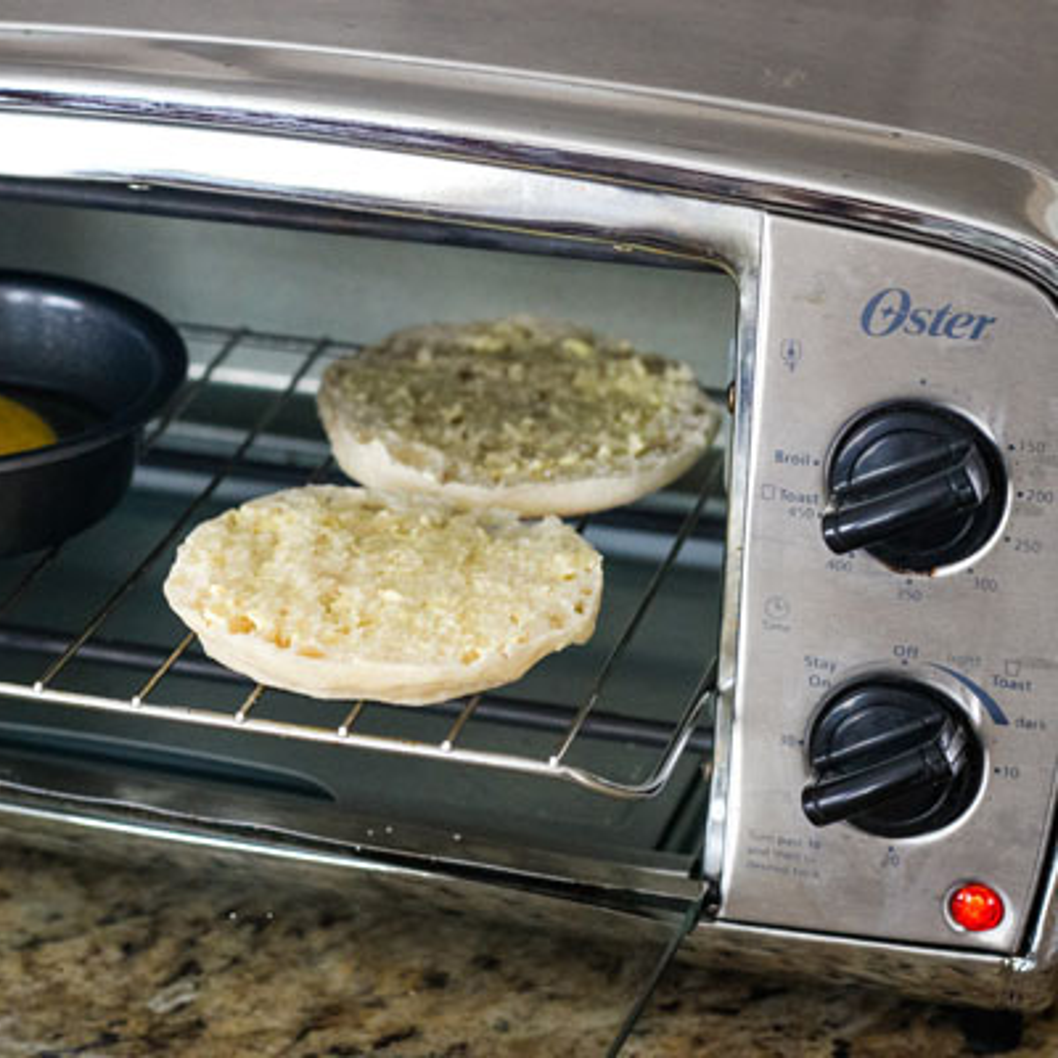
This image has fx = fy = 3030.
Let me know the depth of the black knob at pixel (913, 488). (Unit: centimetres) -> About 56.3 centimetres from the camera.
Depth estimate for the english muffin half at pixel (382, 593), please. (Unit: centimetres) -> The camera is 62.7 centimetres from the english muffin half at pixel (382, 593).
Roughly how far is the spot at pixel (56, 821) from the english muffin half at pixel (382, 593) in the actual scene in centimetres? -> Estimated: 8.7 centimetres.
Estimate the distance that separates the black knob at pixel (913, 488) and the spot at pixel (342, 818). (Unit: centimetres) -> Roughly 14.4 centimetres.
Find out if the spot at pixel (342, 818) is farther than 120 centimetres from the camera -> No
